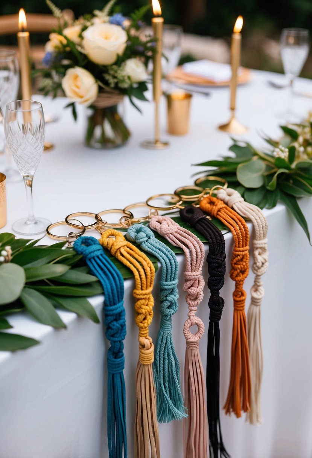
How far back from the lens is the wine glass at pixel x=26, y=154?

942 mm

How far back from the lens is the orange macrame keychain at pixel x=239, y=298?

1005 mm

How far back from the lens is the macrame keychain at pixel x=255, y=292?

1034 mm

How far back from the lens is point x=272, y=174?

1117 mm

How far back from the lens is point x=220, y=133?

1398 mm

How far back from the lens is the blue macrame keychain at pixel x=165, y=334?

926 mm

